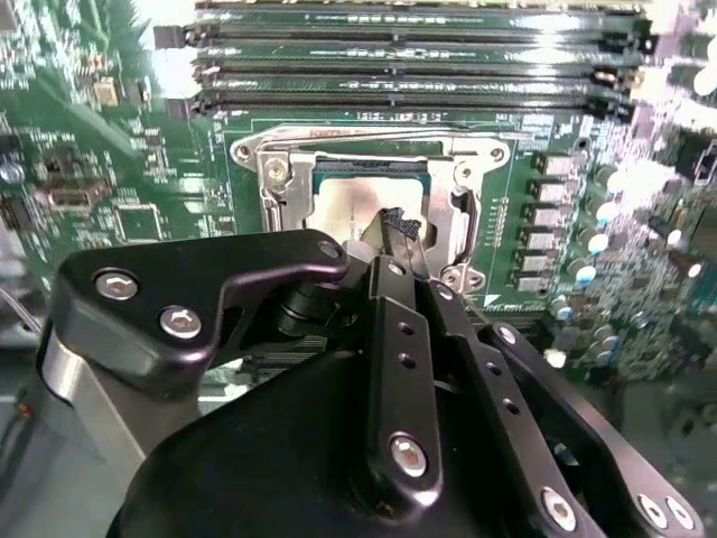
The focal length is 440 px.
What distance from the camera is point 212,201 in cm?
17.2

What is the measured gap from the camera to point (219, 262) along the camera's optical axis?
89 millimetres

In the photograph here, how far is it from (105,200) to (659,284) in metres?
0.237

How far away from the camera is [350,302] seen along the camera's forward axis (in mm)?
114

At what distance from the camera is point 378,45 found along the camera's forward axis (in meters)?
0.143

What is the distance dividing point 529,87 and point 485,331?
88 millimetres

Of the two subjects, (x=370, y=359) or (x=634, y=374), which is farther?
(x=634, y=374)

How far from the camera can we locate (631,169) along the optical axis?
6.65 inches

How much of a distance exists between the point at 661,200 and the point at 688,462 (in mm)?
110

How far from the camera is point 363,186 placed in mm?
161

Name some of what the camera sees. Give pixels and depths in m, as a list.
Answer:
- green motherboard [77,123]: 0.156 m

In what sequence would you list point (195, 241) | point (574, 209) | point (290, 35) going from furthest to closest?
point (574, 209) → point (290, 35) → point (195, 241)

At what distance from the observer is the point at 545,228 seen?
17.7 cm

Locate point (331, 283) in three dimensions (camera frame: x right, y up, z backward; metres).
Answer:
(-0.007, -0.004, -0.111)

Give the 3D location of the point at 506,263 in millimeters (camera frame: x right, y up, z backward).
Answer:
(64, 1, -189)

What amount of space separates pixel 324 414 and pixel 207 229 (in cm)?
12.5

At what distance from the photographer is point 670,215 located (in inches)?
7.06

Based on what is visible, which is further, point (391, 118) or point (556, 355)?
point (556, 355)
